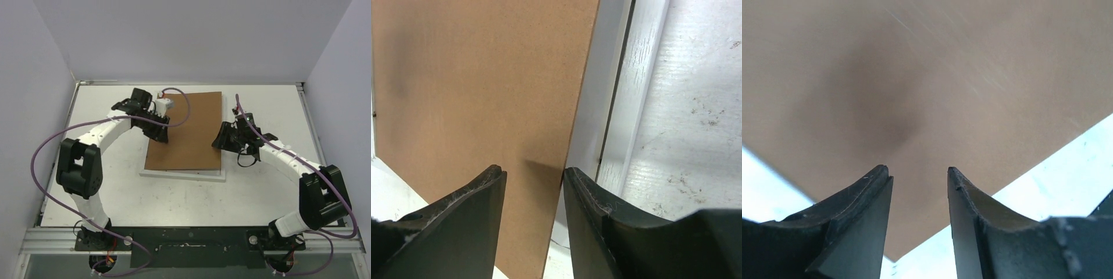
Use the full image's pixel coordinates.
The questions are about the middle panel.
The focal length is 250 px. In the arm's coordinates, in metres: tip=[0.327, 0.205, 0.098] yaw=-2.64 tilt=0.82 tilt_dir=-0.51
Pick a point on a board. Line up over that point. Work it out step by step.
Board: pixel (480, 87)
Spot straight below the gripper: (540, 165)
Error right in the picture: about -0.061 m
Error up in the picture: about 0.048 m
Picture right, in the arm's axes = (cos(yaw), sin(yaw)) = (cos(-2.64), sin(-2.64)) = (-0.877, -0.481)
Picture up, in the arm's axes = (-sin(yaw), cos(yaw)) = (0.481, -0.877)
Move = error right * picture right + error up * picture up = -0.061 * (-0.877, -0.481) + 0.048 * (0.481, -0.877) = (0.077, -0.013) m
Goal = tip + move = (0.327, 0.205) + (0.077, -0.013) = (0.404, 0.192) m
Length of the move = sqrt(0.077^2 + (-0.013)^2) = 0.078 m
Lined up to begin with (within 0.02 m)? 0.078 >= 0.02, so no
